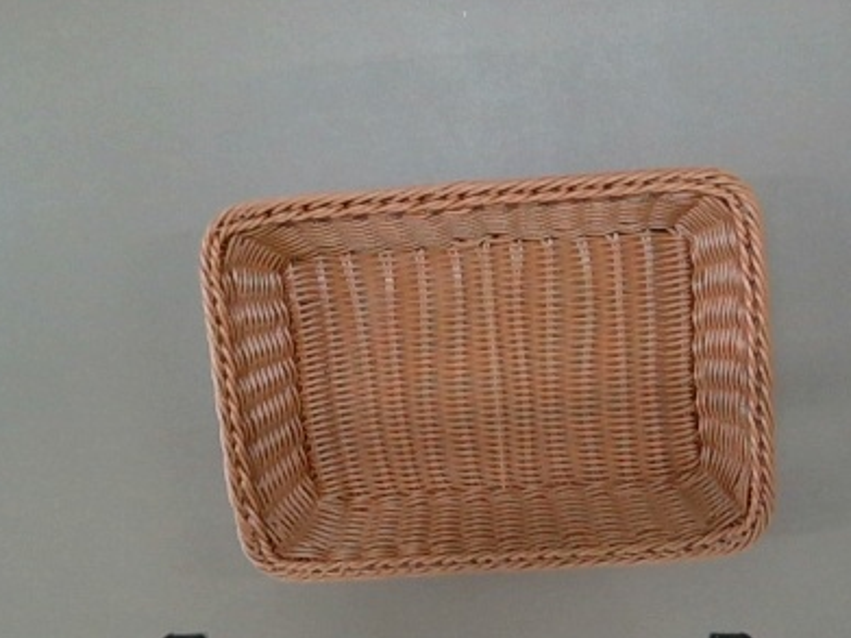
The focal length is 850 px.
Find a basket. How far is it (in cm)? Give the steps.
Location: (475, 377)
Edge pixels: (217, 394), (766, 358)
Size in the image = √((766 - 217)² + (394 - 358)²) = 550 px
Real size ≈ 34.1 cm
Depth = focal length · real size / size in the image = 850 · 34.1 / 550 = 52.7 cm
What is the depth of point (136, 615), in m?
0.607
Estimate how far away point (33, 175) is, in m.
0.567
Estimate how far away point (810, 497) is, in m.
0.584
